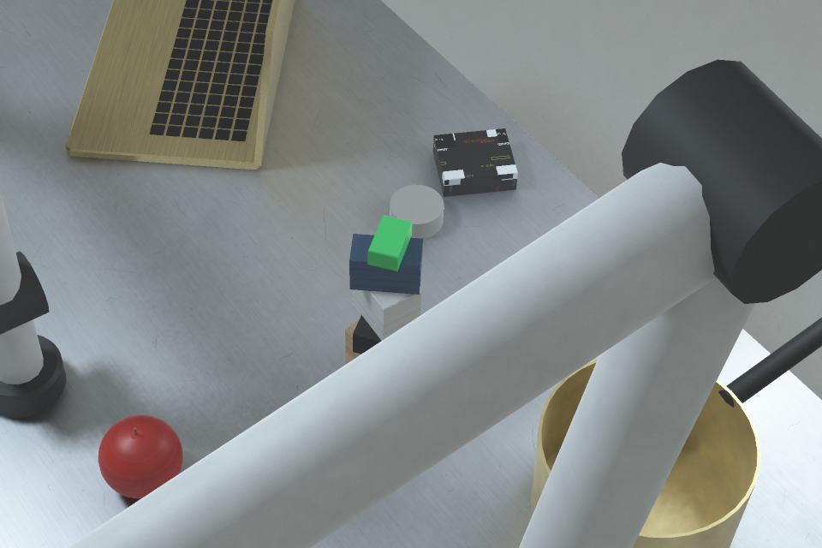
From the camera's point of view, is the block located at x=383, y=276 or the cylinder located at x=419, y=209 farther away?
the cylinder
What's the depth to pixel x=453, y=159 (metres)?
1.72 m
Along the viewing direction, how far away is the box located at x=474, y=162 (metres)?
1.72 m
What's the camera depth reading for pixel x=83, y=293 (metres)?
1.62 m
